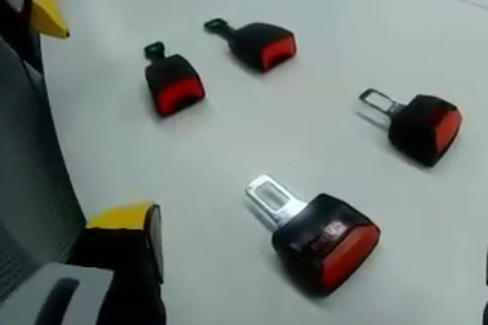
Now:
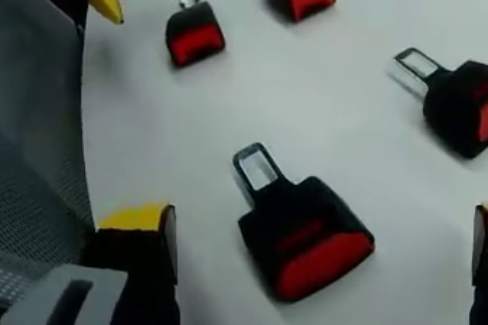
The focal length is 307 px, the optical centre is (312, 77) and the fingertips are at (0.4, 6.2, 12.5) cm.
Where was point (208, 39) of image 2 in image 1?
[189, 90]
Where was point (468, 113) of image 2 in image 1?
[425, 133]
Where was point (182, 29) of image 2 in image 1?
[164, 82]
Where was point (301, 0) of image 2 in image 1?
[269, 53]
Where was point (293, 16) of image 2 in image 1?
[262, 67]
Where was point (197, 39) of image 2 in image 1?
[179, 90]
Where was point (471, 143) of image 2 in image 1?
[431, 155]
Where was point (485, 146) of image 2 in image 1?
[440, 156]
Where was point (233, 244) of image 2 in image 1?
[263, 261]
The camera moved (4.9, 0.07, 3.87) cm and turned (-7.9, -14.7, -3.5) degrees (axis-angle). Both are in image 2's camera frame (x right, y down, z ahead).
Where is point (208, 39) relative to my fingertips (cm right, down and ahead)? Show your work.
Same point in image 1: (189, 90)
Lens distortion: small
With the camera's turn undone = (189, 90) rotated by (7.9, 14.7, 3.5) degrees = (274, 43)
Disparity in x = 274 - 208 = 66 px
Pixels from centre = 274 - 312 = -38 px
Depth = (focal length · move right - pixels from centre · move ahead) / disparity = (307 · 4.9 - (-38) · 3.87) / 66 = (1504.3 - (-147.06)) / 66 = 1651.36 / 66 = 25.0 cm
Right of the camera ≈ -8.9 cm
Down from the camera ≈ -3.3 cm
From the fingertips = (right, down, depth) - fingertips = (-8.9, -3.3, 25.0) - (0.4, 6.2, 12.5) = (-9.3, -9.5, 12.5) cm
If I closed now, would that point be between the fingertips? no
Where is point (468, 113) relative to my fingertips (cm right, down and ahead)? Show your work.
Same point in image 1: (425, 133)
Lens distortion: too large to triangulate
Depth by eye ≈ 15.1 cm
Right of the camera ≈ 8.5 cm
Down from the camera ≈ 1.9 cm
From the fingertips = (right, down, depth) - fingertips = (8.5, 1.9, 15.1) - (0.4, 6.2, 12.5) = (8.1, -4.3, 2.6) cm
If I closed now, would that point be between the fingertips? no
